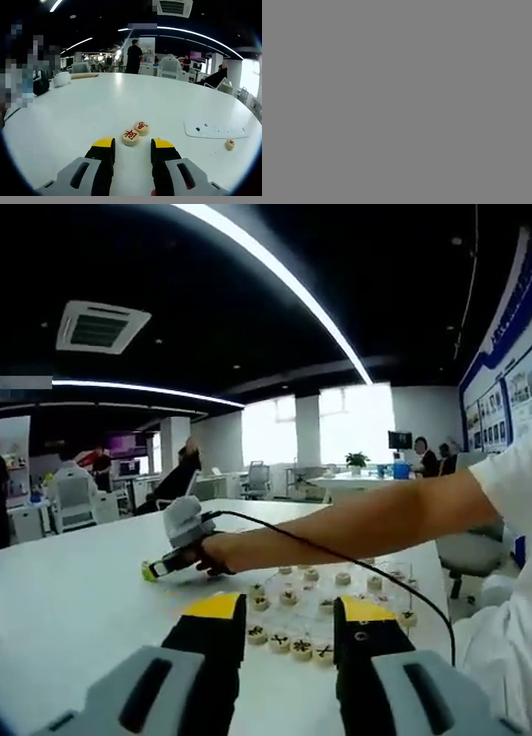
the spot at (168,119) distance to camera - 17.7 centimetres
the white table seen at (102,102) depth (from camera) - 24.5 centimetres
sensor-to-spot at (126,42) distance - 395.6 centimetres
nearest to cam (the spot at (169,107)|the spot at (142,70)) - the spot at (169,107)
camera-to-spot at (85,64) distance - 103.5 centimetres
the spot at (193,46) depth (from camera) - 353.0 centimetres
